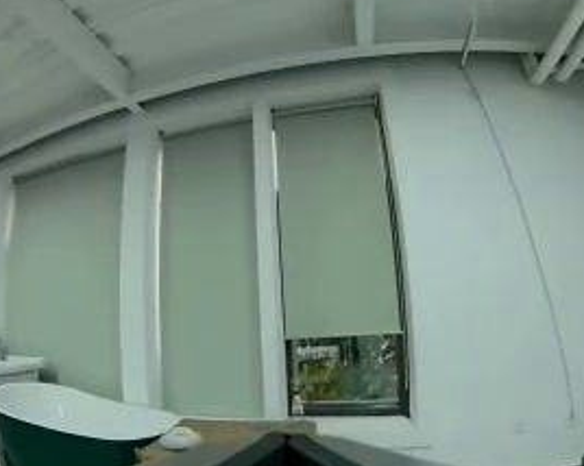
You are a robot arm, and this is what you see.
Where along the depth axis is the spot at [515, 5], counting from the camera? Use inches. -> The spot at [515, 5] sits about 68.1 in away.
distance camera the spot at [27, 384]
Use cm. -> The depth is 171.5 cm.
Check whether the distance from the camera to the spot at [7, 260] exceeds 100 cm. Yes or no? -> Yes
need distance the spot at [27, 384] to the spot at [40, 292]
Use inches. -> Approximately 34.1 in.
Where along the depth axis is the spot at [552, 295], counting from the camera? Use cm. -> 165.1 cm, roughly.
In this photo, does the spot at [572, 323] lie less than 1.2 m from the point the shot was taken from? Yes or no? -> No
